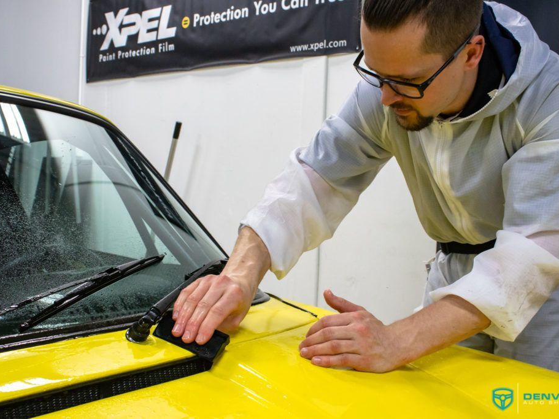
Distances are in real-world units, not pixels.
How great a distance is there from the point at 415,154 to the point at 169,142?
9.79 feet

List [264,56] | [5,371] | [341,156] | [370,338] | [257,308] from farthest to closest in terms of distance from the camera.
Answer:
[264,56] → [341,156] → [257,308] → [370,338] → [5,371]

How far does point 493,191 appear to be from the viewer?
132cm

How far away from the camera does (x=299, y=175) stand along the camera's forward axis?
1.52 meters

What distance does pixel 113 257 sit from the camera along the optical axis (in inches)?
47.1

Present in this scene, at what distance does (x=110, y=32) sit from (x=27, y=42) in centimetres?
120

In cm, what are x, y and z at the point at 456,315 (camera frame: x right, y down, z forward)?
(36, 22, 110)

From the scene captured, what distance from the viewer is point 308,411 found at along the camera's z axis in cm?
82

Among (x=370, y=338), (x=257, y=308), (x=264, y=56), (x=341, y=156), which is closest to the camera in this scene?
(x=370, y=338)

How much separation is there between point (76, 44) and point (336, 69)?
108 inches

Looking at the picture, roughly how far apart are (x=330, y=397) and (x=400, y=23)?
757 millimetres

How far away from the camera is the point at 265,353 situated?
1025 mm

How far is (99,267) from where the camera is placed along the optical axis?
1131mm

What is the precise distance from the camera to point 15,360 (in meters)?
0.83

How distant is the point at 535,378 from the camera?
1029 millimetres

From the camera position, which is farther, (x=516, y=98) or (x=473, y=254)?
(x=473, y=254)

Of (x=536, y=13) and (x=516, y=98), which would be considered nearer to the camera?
(x=516, y=98)

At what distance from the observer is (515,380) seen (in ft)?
3.35

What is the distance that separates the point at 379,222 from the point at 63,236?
2.17 meters

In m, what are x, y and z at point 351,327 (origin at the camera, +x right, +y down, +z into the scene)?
(0.14, 0.23, 1.06)

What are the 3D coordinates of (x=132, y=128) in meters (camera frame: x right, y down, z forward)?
(-1.20, -0.66, 4.38)

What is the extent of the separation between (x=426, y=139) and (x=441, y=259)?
477mm
